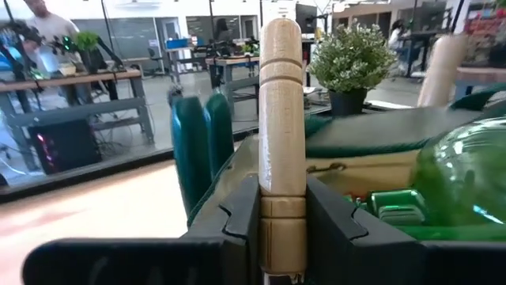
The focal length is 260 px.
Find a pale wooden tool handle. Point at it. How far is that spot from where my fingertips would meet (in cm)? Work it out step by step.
Where the fingertips would meet: pixel (278, 189), depth: about 11.0 cm
Pale wooden tool handle: pixel (281, 171), depth: about 9.0 cm
Ahead = object depth - fingertip depth = 9.0 - 11.0 = -2.0 cm
Right of the fingertips: about -0.1 cm
Down from the fingertips: about -1.0 cm
Distance = sqrt(ahead^2 + right^2 + down^2) = sqrt((-2.0)^2 + (-0.1)^2 + (-1.0)^2) = 2.2 cm
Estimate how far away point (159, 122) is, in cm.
358.4
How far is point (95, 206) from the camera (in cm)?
35.3
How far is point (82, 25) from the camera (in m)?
3.494
